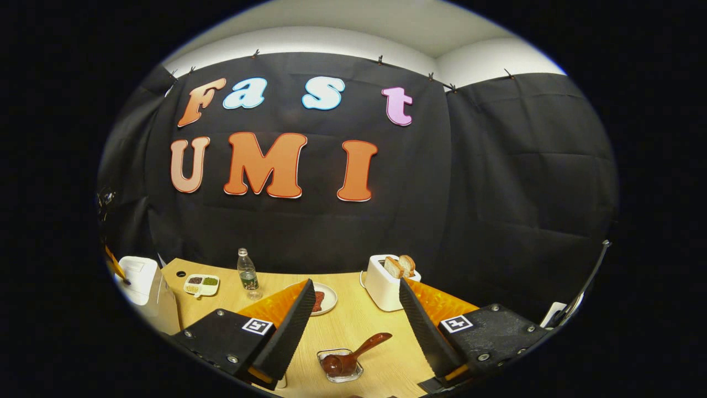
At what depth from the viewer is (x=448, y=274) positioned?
82.1cm

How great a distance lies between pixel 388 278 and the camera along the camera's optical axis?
0.464 metres

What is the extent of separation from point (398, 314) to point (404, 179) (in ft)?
2.230

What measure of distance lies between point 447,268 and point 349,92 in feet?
3.865

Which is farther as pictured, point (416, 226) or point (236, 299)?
point (416, 226)

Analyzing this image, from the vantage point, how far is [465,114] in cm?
82.8

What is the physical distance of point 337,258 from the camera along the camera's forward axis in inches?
31.88

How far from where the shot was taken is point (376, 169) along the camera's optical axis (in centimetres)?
80.5

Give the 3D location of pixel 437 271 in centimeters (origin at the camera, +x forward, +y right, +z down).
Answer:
(89.4, 49.4, 46.3)

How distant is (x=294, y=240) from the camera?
74.7cm

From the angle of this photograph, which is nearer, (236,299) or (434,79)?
(236,299)

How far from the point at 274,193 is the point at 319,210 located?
21.4 cm

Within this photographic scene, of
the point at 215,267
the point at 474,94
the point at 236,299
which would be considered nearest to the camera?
the point at 236,299

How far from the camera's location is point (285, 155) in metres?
0.689

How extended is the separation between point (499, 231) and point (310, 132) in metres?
1.012

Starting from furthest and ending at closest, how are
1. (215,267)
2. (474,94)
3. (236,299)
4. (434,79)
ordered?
(434,79), (474,94), (215,267), (236,299)

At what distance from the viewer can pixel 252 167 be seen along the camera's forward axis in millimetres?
656

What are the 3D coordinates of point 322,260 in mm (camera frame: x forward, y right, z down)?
(792, -147, 312)

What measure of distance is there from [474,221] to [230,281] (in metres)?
1.184

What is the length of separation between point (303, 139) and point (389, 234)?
0.652 metres

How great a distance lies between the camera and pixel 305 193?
0.736 meters

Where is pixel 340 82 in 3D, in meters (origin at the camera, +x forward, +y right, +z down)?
(0.701, -0.068, -0.688)
